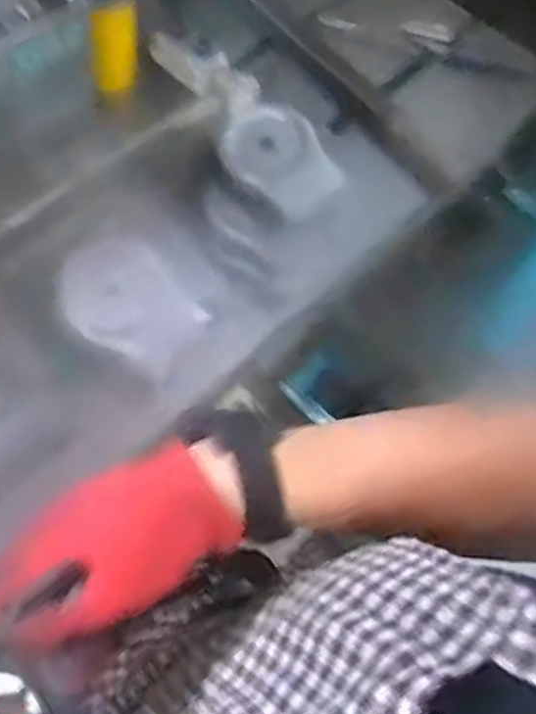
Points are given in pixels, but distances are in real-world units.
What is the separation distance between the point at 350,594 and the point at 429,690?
0.060 m

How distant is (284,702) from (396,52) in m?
0.786

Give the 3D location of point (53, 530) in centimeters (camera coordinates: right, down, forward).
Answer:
(-10.7, 8.2, 34.2)

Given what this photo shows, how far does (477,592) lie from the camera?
27.5cm

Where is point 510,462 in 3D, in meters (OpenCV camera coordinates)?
(0.112, 0.045, 0.364)

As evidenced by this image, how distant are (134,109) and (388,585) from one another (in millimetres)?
437

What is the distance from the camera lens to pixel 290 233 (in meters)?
0.667

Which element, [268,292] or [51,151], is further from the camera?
[268,292]

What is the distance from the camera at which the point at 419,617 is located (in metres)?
0.279

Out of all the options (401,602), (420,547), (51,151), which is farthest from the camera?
(51,151)

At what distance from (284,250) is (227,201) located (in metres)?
0.075

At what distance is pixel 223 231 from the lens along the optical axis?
25.17 inches

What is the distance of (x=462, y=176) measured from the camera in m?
1.042

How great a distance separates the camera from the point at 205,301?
0.629 m

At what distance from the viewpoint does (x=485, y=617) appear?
26.7cm

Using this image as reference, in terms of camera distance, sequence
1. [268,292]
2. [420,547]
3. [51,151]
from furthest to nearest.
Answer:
[268,292], [51,151], [420,547]

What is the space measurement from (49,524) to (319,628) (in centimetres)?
13.5

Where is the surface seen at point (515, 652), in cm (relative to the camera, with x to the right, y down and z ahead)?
(7.5, 8.8, 25.2)

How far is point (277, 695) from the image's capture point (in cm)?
29.3

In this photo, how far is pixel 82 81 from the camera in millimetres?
499

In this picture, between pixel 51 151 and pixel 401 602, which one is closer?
pixel 401 602

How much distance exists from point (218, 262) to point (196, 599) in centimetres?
28.4
